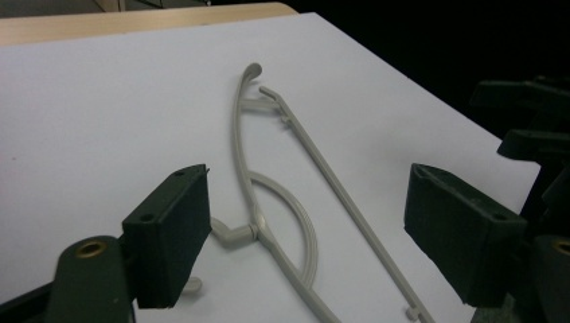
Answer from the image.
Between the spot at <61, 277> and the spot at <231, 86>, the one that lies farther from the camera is the spot at <231, 86>.
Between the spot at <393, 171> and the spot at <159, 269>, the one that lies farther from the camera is the spot at <393, 171>.
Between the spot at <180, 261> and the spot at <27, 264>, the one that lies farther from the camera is the spot at <27, 264>.
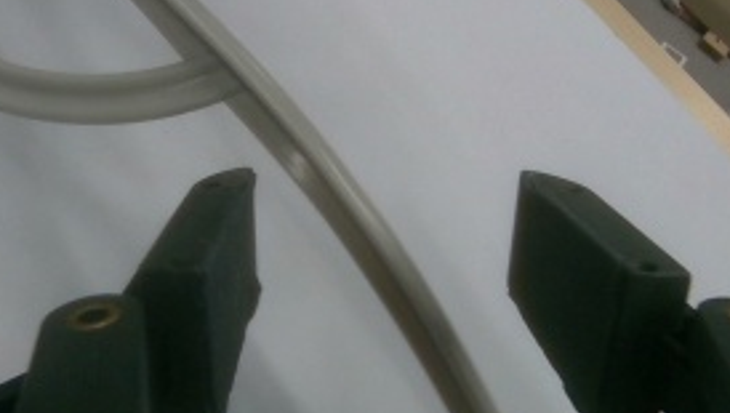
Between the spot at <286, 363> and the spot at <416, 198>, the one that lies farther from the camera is the spot at <416, 198>.
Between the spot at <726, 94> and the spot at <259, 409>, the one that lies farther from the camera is the spot at <726, 94>.
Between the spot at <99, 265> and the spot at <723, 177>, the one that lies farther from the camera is the spot at <723, 177>.
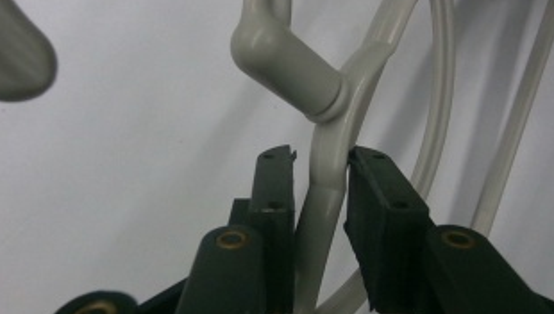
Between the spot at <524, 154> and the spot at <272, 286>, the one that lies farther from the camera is the spot at <524, 154>.
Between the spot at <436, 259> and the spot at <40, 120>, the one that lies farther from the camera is the spot at <40, 120>.
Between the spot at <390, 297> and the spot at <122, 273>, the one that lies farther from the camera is the spot at <122, 273>.
